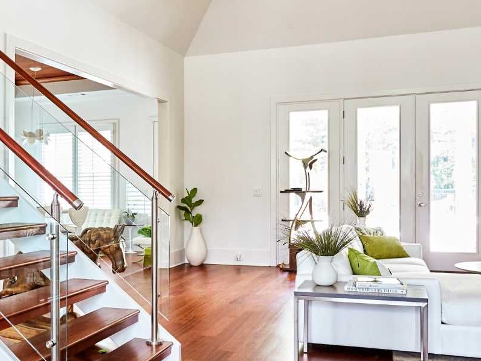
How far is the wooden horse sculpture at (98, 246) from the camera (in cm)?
311.5
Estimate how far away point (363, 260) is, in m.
3.752
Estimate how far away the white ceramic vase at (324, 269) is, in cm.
346.9
